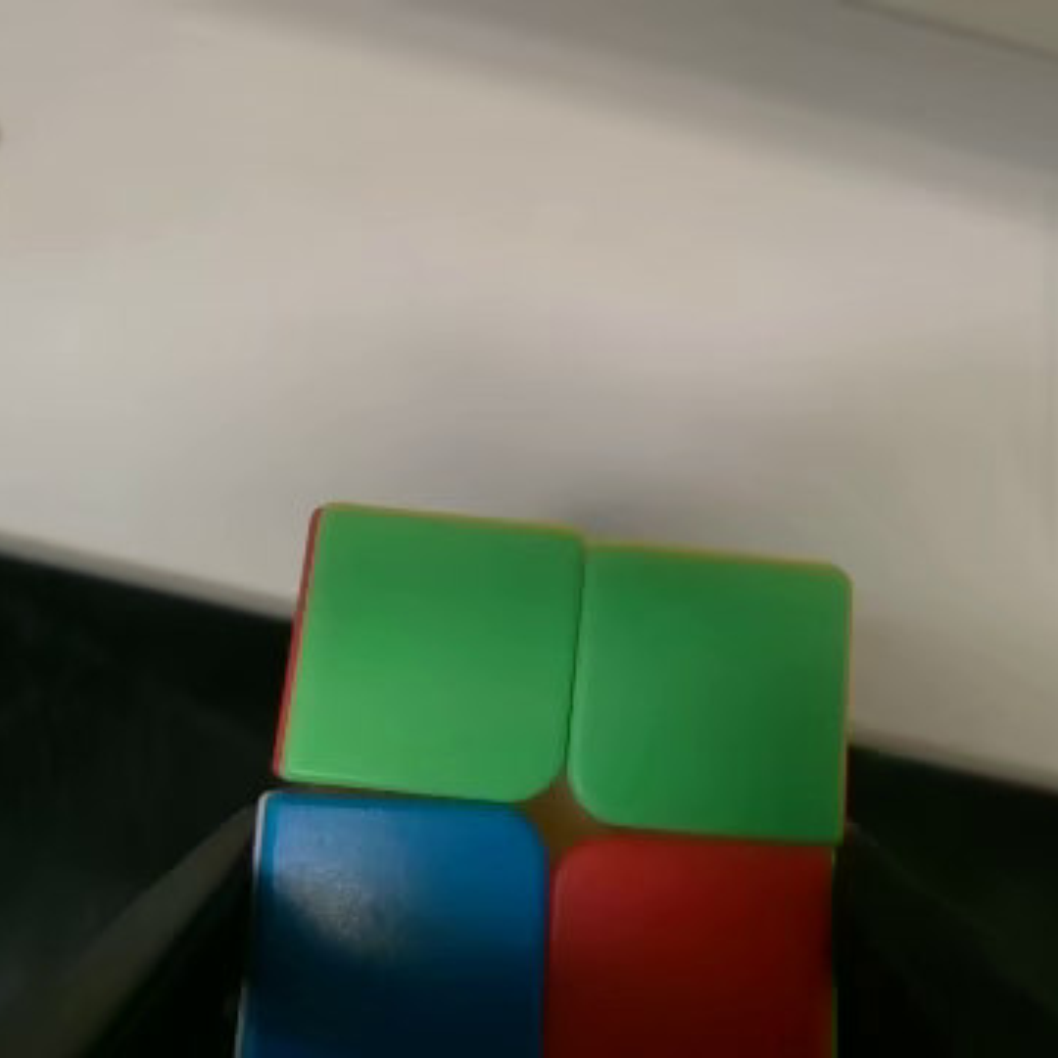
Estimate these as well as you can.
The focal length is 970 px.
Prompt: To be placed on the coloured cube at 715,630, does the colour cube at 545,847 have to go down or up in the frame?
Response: Up

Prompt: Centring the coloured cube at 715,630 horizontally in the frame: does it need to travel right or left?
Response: Left

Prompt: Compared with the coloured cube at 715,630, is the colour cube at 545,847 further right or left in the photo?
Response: Left

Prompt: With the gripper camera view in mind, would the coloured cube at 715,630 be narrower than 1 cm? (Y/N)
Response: N

